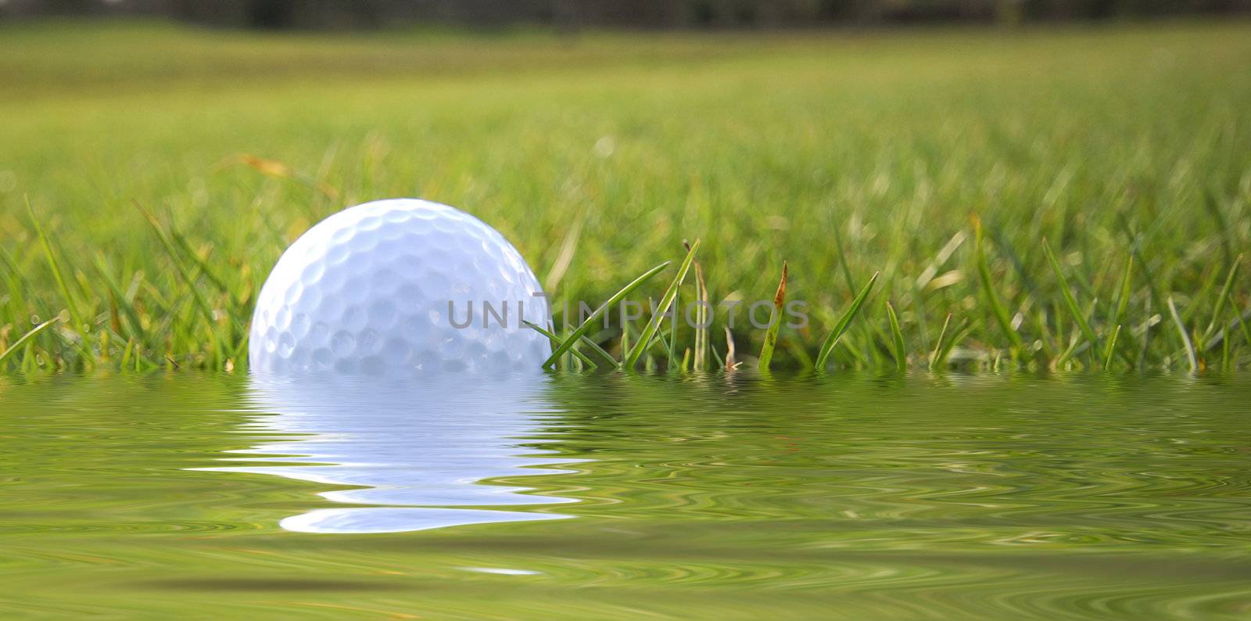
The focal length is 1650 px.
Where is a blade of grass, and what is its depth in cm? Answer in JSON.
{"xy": [991, 289], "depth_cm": 22.9}
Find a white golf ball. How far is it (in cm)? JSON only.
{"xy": [398, 297], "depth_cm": 23.8}
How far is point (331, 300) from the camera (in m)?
0.242
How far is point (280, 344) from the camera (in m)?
0.237
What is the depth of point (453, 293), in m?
0.238
